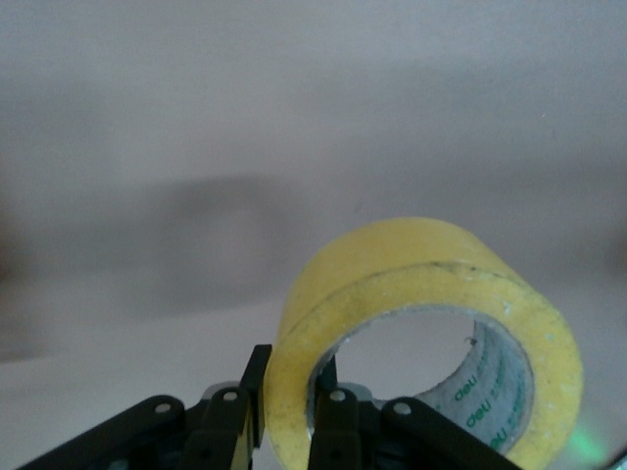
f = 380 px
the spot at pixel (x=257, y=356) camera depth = 150mm
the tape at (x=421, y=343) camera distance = 413mm
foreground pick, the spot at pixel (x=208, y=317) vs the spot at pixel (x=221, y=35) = the spot at pixel (x=221, y=35)
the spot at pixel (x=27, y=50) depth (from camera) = 234mm
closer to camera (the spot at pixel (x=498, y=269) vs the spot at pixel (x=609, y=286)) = the spot at pixel (x=498, y=269)
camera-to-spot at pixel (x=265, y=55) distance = 263mm
